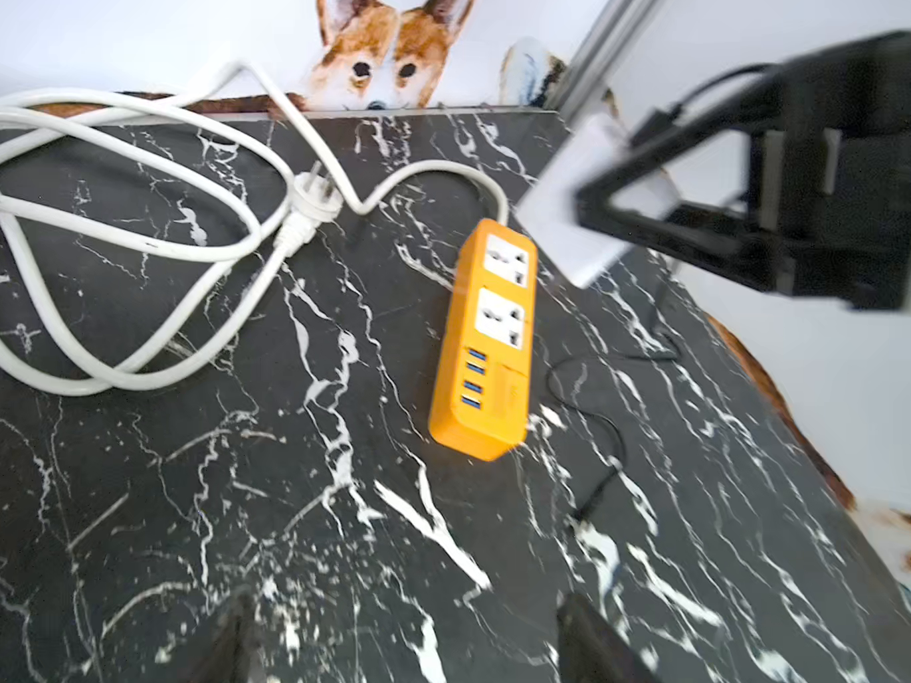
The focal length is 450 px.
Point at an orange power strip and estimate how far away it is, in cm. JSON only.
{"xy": [485, 360], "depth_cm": 26.7}
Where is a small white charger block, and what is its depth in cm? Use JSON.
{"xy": [583, 252], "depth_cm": 18.8}
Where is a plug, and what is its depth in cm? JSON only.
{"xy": [312, 191], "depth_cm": 27.9}
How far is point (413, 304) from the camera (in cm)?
30.6
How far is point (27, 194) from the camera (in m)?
0.241
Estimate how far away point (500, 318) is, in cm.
28.6
